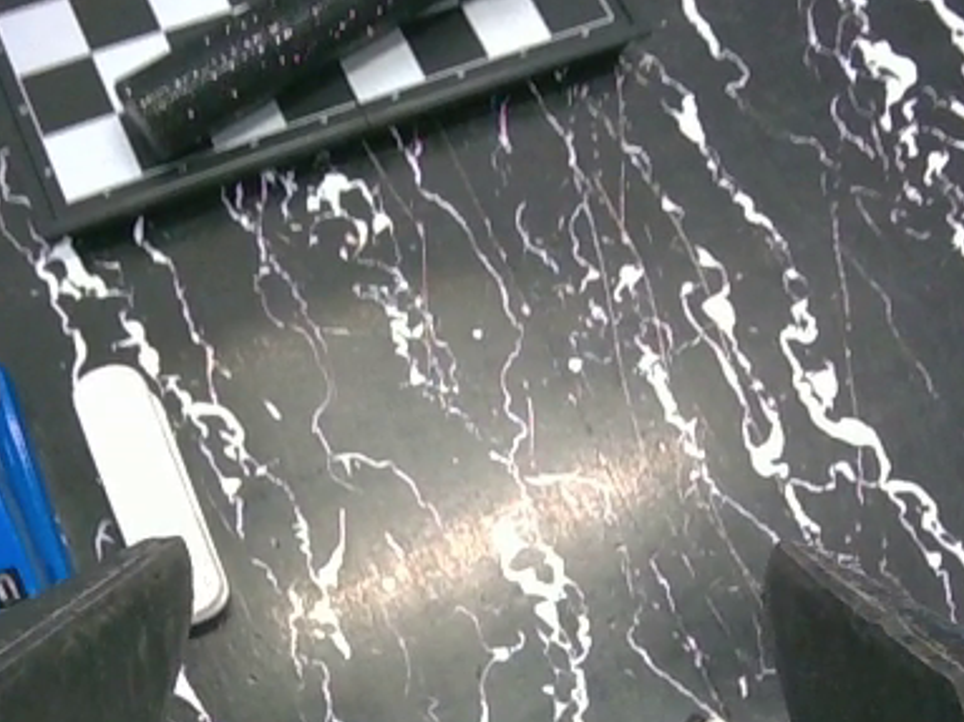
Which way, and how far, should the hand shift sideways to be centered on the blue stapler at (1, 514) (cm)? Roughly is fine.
Something like 19 centimetres to the left.
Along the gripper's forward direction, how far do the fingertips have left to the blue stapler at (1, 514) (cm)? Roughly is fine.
It's 14 centimetres.
